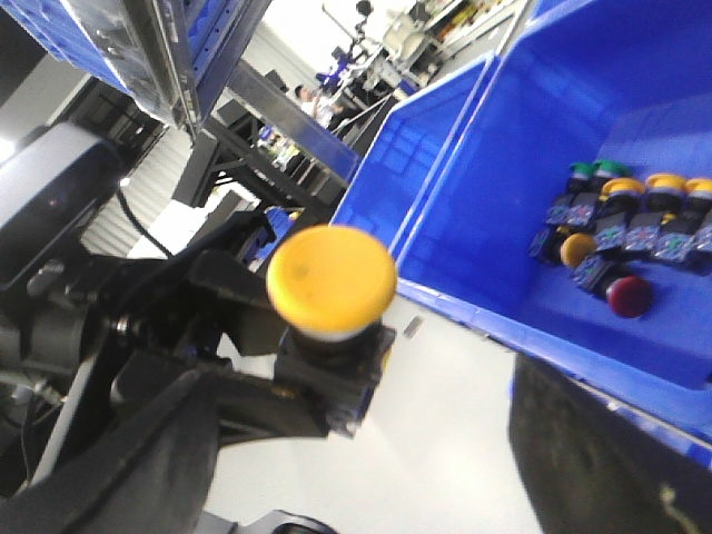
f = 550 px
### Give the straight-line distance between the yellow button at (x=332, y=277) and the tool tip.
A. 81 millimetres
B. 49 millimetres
B.

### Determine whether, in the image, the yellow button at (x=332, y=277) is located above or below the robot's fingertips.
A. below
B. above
B.

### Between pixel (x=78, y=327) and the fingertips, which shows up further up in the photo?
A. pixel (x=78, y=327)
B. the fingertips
A.

